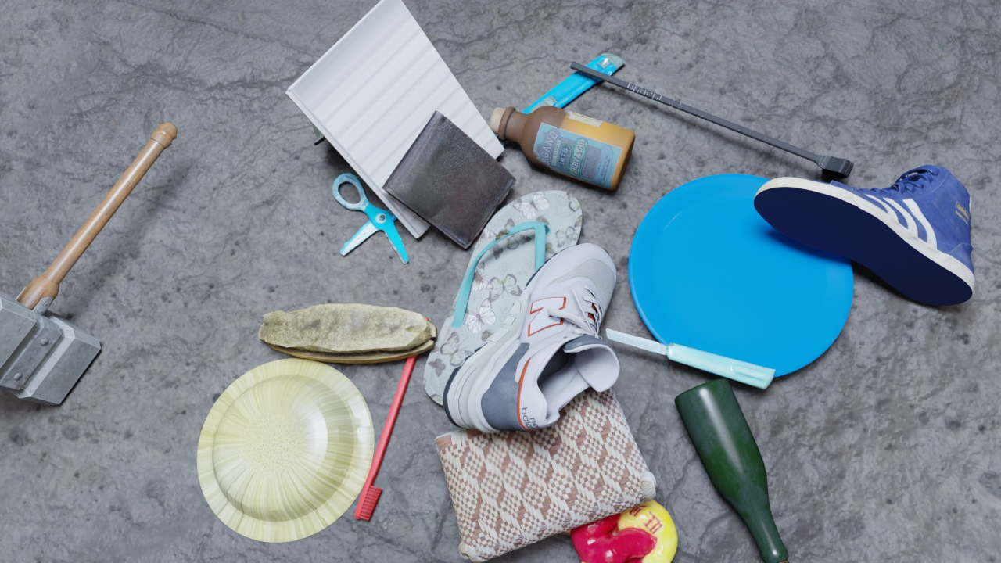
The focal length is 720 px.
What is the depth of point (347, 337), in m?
0.72
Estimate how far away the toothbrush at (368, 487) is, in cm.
73.2
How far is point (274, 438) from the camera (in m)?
0.70
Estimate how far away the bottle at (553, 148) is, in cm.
79.1
